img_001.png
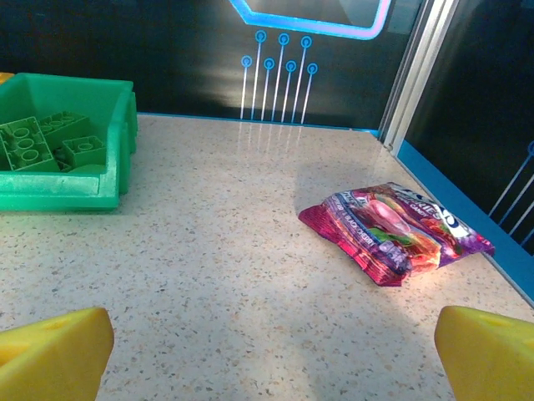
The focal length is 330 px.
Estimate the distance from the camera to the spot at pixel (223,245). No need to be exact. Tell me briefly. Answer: Looks like 30 cm.
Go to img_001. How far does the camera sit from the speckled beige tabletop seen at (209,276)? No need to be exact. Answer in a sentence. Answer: I'd estimate 26 cm.
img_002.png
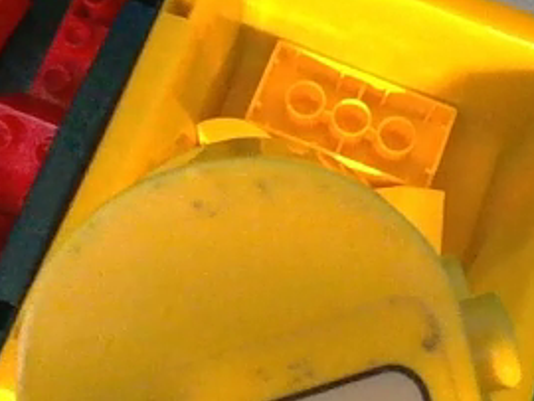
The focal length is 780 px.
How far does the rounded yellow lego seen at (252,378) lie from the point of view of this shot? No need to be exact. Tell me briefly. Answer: Around 7 cm.
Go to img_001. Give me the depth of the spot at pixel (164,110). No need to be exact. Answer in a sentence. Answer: Its depth is about 55 cm.
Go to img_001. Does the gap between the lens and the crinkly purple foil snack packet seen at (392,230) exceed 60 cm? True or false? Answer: false
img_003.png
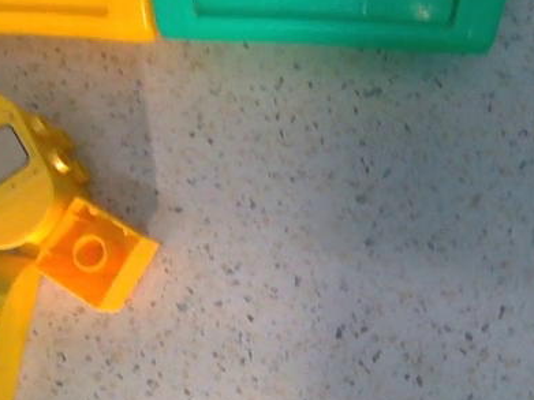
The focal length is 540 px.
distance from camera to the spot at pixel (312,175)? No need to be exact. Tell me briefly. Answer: About 22 cm.
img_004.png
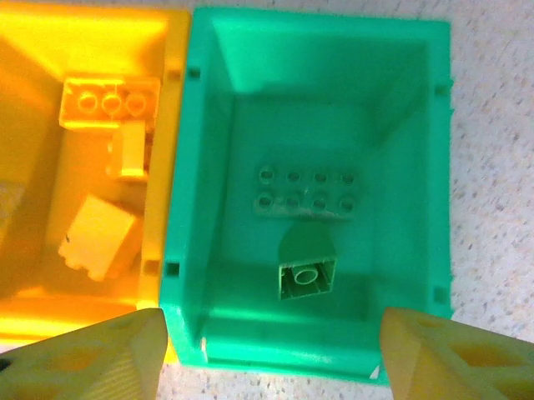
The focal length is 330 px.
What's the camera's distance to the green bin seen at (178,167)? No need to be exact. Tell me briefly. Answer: Roughly 14 cm.
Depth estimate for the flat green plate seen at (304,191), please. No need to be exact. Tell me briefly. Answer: Close to 21 cm.
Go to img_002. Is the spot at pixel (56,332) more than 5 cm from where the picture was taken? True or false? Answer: true
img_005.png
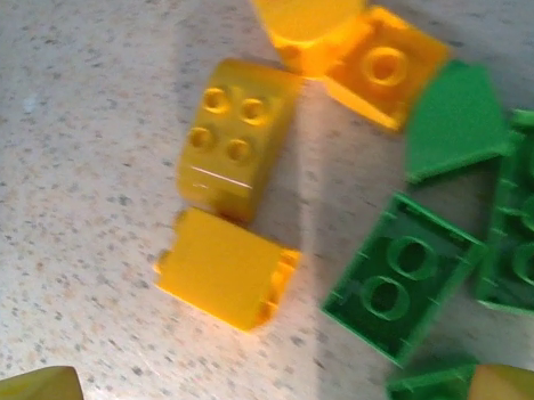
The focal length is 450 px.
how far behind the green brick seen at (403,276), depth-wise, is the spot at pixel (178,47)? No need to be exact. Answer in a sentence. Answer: It's 6 cm farther away.
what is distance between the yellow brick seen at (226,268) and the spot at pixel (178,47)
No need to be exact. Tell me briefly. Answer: Close to 11 cm.
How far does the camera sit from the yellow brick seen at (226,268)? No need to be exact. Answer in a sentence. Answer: It's 15 cm away.
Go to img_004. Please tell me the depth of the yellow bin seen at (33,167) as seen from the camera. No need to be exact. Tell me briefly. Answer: Close to 21 cm.
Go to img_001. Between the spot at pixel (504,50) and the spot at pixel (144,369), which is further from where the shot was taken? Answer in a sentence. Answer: The spot at pixel (504,50) is further.
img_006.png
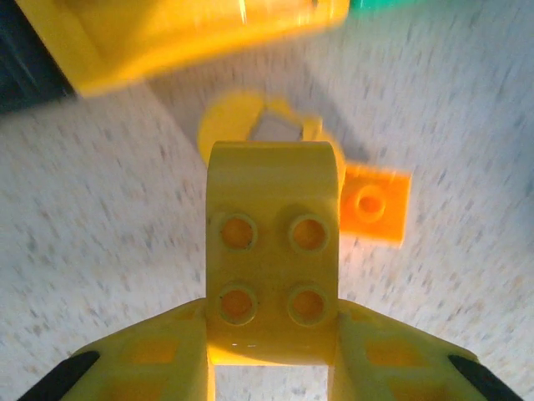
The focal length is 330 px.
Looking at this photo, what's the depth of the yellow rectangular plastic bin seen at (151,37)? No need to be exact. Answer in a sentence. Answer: It's roughly 13 cm from the lens.
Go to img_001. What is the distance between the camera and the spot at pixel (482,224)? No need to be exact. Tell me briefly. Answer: Around 42 cm.
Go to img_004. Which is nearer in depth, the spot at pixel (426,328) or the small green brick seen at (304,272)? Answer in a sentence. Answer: I'd say the spot at pixel (426,328).
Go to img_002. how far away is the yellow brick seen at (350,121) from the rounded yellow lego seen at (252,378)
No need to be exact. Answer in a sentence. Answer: I'd say 19 cm.
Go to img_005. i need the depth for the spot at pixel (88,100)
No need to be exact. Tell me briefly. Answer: 21 cm or so.
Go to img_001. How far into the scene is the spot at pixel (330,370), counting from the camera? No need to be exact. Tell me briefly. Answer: Somewhere near 21 cm.
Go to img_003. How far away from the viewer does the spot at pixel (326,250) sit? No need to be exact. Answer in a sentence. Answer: The camera is 21 cm from the spot at pixel (326,250).
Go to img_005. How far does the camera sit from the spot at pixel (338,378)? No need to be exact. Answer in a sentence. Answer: It's about 17 cm away.
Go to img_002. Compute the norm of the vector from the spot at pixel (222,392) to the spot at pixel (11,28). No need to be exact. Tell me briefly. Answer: Close to 23 cm.
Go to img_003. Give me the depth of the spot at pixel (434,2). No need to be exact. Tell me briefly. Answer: Depth: 18 cm.
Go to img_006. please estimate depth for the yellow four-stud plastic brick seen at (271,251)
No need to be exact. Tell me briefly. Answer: Roughly 8 cm from the viewpoint.
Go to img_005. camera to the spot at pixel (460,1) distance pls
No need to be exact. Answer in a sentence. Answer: Its depth is about 18 cm.
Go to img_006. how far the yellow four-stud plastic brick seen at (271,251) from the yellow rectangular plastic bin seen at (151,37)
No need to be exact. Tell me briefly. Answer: 10 cm
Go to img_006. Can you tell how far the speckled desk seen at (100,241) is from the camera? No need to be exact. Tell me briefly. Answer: Close to 15 cm.
